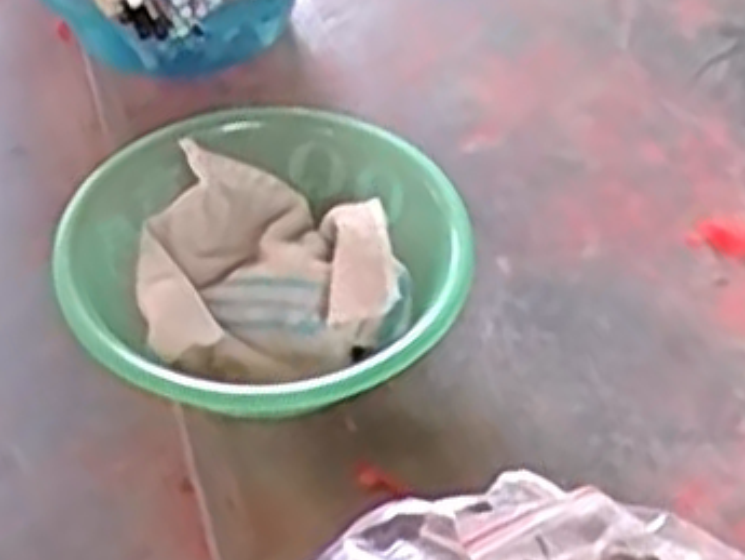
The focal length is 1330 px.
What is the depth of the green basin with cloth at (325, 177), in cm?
77.1
